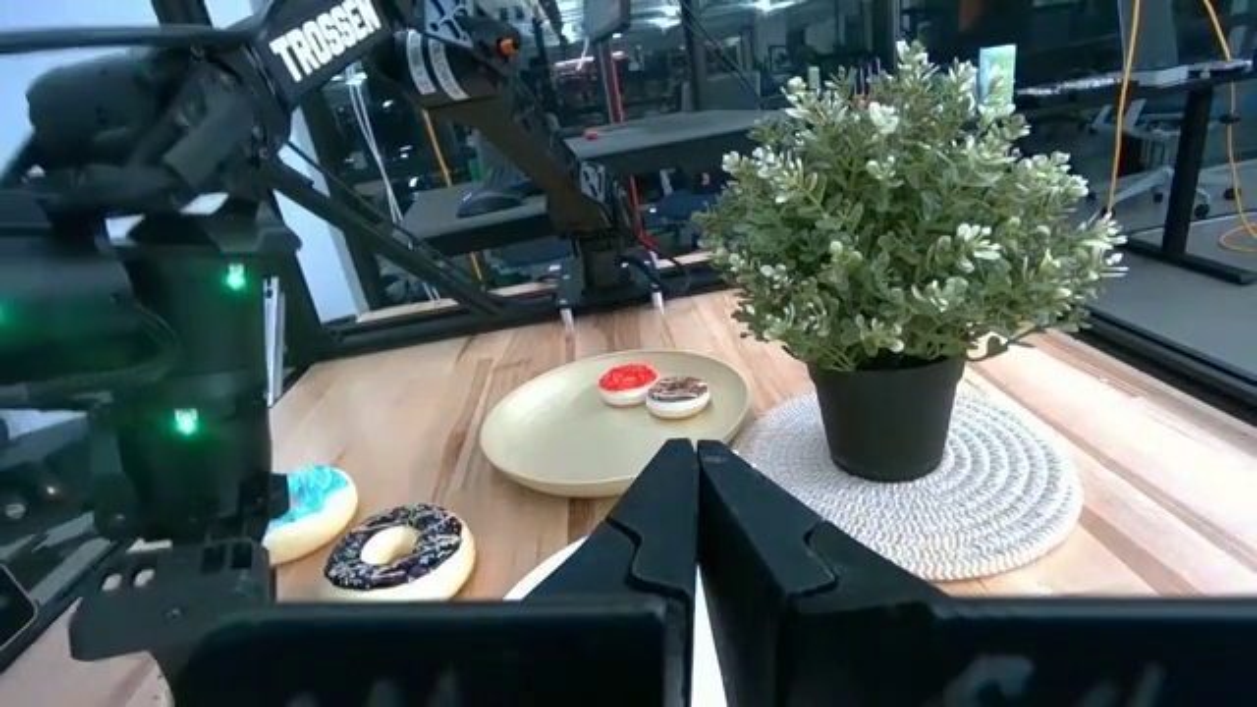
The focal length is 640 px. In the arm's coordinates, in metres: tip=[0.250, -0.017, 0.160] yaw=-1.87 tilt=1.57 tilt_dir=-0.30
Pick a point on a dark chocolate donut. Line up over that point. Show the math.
Dark chocolate donut: at (403, 554)
Spot straight below the gripper: below the picture
Gap right in the picture ≈ -0.166 m
Gap up in the picture ≈ 0.191 m
Picture right, in the arm's axes = (cos(yaw), sin(yaw)) = (cos(-1.87), sin(-1.87)) = (-0.295, -0.956)
Picture up, in the arm's axes = (-sin(yaw), cos(yaw)) = (0.956, -0.295)
Move = gap right × picture right + gap up × picture up = -0.166 × (-0.295, -0.956) + 0.191 × (0.956, -0.295) = (0.232, 0.102) m
New position = tip + move = (0.250, -0.017) + (0.232, 0.102) = (0.482, 0.085) m
Length of the move = √(0.232² + 0.102²) = 0.253 m
Lined up to begin with (within 0.02 m)? 0.253 ≥ 0.02, so no
